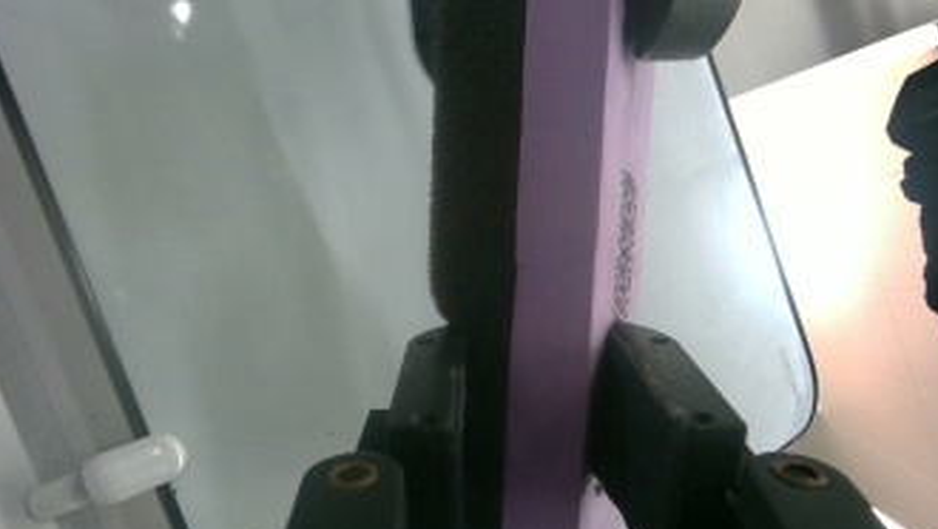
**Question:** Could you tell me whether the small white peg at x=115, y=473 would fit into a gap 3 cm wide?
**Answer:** yes

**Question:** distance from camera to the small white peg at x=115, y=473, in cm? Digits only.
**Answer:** 14.8

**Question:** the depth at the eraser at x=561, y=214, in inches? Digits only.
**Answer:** 3.4

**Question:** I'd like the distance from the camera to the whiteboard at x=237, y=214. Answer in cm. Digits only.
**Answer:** 17.9

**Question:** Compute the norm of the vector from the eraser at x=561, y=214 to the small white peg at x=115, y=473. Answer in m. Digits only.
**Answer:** 0.127

